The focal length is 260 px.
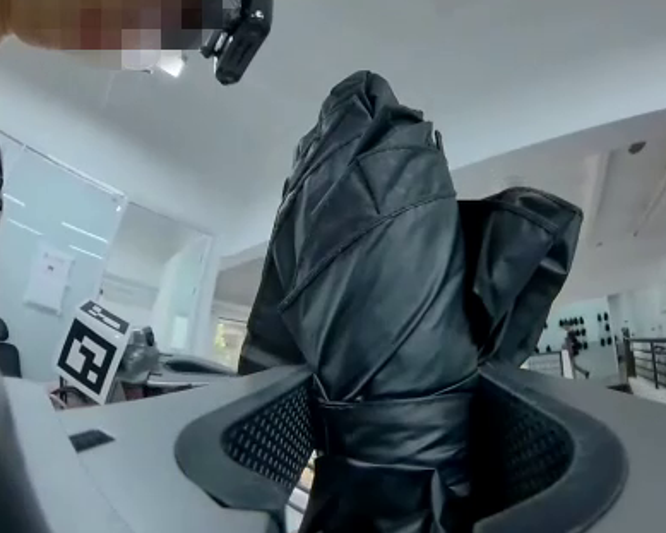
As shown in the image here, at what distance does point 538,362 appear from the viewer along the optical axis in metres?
5.006

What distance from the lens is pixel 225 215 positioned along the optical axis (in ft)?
9.599

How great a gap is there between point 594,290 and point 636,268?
114.4 cm

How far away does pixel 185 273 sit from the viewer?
2.840 meters

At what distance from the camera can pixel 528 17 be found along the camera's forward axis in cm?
93.3

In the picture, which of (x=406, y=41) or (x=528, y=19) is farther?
(x=406, y=41)

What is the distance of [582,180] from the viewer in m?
2.709

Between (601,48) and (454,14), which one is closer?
(601,48)

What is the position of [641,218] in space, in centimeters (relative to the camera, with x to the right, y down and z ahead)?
(609.9, -79.0, 281.1)

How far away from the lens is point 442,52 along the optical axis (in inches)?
55.16

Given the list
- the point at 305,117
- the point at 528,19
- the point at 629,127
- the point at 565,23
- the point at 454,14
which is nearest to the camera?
the point at 629,127

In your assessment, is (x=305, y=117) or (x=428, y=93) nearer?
(x=428, y=93)

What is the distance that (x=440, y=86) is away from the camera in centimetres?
134.0

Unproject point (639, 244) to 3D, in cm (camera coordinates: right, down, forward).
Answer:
(679.8, -27.1, 325.2)

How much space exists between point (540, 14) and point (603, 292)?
6.101 meters

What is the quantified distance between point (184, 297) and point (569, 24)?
3947 millimetres

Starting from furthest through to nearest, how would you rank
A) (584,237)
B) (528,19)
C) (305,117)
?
1. (584,237)
2. (305,117)
3. (528,19)

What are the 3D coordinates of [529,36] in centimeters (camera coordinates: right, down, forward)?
(114.0, -144.2, 92.0)

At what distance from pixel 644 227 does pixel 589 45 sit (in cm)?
589.0

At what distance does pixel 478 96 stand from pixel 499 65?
11.25 inches

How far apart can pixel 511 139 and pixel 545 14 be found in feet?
3.878

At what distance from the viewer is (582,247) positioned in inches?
169.21

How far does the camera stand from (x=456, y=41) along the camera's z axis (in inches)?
52.49
